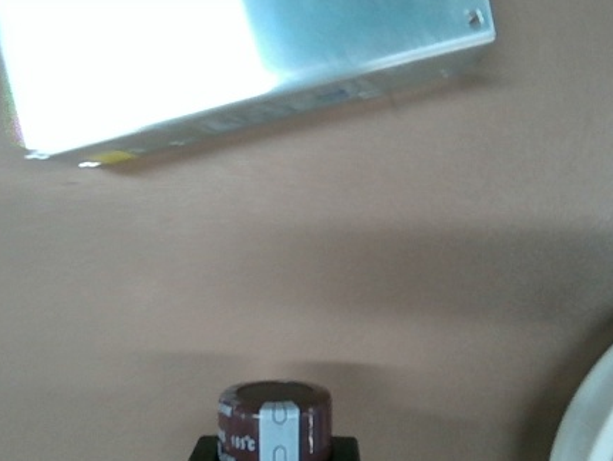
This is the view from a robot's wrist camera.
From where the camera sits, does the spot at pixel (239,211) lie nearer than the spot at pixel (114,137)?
no
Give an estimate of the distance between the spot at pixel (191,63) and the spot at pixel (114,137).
Approximately 0.029 meters.
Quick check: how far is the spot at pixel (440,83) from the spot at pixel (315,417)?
Roughly 0.116 meters.
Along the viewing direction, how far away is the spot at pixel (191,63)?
Maybe 0.151 meters.
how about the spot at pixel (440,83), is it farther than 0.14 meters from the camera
yes
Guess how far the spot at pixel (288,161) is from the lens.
Estimated at 0.189 meters.
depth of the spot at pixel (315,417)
That's 0.134 meters.
